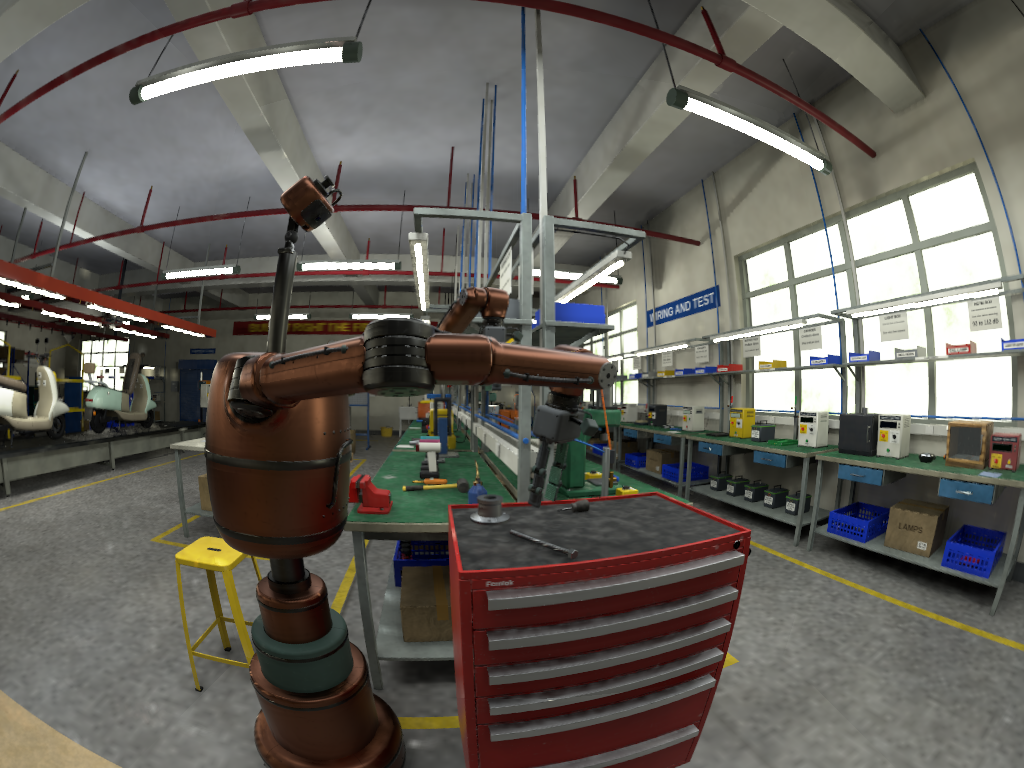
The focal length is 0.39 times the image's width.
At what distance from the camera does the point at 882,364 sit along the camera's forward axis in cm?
233.7

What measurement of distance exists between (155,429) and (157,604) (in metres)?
6.025

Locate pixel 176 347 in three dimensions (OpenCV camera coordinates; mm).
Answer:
(-11272, -1226, 10146)

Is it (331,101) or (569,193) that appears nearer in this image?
(331,101)

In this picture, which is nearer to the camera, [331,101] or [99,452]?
[331,101]

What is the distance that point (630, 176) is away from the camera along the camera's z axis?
195.53 inches

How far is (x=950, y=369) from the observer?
6.004 feet

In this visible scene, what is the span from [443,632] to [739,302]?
473.0cm

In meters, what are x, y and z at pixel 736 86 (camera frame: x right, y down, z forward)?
(2.239, -2.967, 2.781)

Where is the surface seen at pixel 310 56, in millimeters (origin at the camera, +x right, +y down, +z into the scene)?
(-1080, -1755, 1449)

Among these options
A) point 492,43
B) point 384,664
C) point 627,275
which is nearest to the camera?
point 384,664

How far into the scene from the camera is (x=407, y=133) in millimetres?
4018

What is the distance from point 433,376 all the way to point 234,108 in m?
3.905

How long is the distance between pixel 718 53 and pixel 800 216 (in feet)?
7.353

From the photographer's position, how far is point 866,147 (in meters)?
2.063

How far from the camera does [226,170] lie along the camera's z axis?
4.079m

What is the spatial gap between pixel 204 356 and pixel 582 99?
12.981 m

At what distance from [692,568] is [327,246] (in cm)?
712.2

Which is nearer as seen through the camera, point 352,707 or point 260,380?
point 260,380

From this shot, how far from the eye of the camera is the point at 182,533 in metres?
2.530

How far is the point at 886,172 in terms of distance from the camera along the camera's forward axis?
80.69 inches

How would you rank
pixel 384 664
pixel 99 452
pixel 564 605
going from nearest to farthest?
pixel 564 605 < pixel 384 664 < pixel 99 452

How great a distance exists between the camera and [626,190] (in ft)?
17.690
